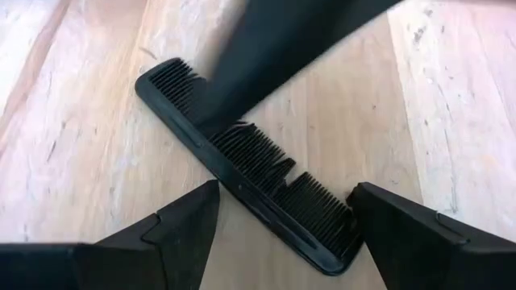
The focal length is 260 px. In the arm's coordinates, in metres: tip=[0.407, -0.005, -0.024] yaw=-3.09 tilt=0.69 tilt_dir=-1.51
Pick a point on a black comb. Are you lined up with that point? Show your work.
Black comb: pixel (241, 161)
Going straight down, the gripper lands at: (284, 190)
Offset right in the picture ≈ -0.018 m
Offset up in the picture ≈ 0.012 m
Picture right, in the arm's axes = (cos(yaw), sin(yaw)) = (cos(-3.09), sin(-3.09)) = (-0.999, -0.052)
Picture up, in the arm's axes = (-sin(yaw), cos(yaw)) = (0.052, -0.999)
Move = offset right * picture right + offset up * picture up = -0.018 * (-0.999, -0.052) + 0.012 * (0.052, -0.999) = (0.019, -0.011) m
Target = tip + move = (0.407, -0.005) + (0.019, -0.011) = (0.426, -0.016) m
Length of the move = sqrt(0.019^2 + (-0.011)^2) = 0.022 m
Lined up (within 0.02 m)? 0.022 >= 0.02, so no
